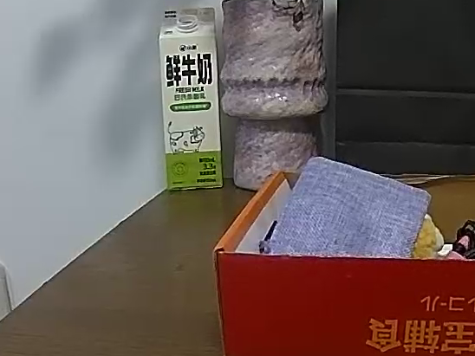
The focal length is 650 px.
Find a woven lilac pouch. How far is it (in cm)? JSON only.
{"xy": [338, 211], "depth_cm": 45.2}
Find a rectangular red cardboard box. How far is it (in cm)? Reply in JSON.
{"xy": [285, 309], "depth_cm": 36.8}
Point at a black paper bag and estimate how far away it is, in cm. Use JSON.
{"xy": [439, 12], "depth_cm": 72.0}
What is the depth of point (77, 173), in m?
0.95
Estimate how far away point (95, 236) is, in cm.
98.1
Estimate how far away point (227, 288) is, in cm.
36.7
